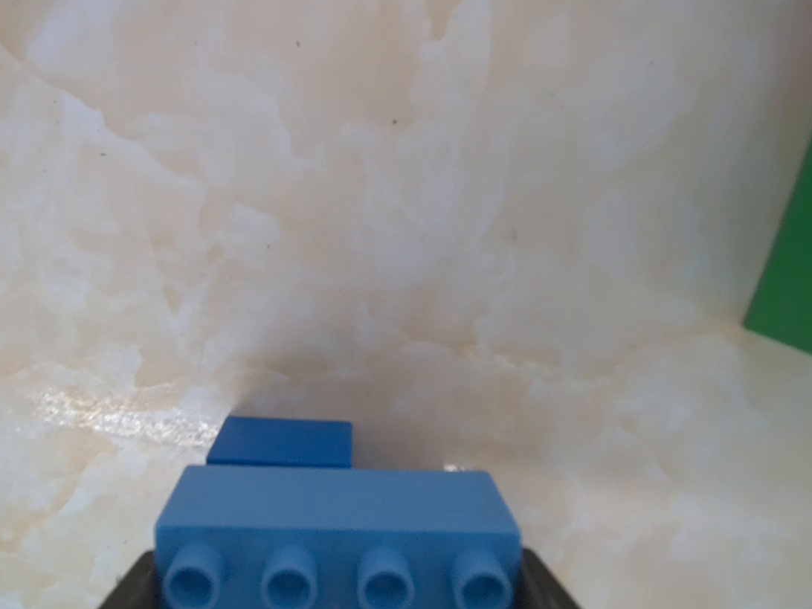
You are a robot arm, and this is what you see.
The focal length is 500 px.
If each half of the frame held a separate inventory, which half's inventory, right or left, would be missing the blue lego brick at x=254, y=442? Answer: right
If a grasp were aimed at the exact centre of this view, on which side of the blue lego brick at x=254, y=442 would the gripper close, left or right? Answer: right
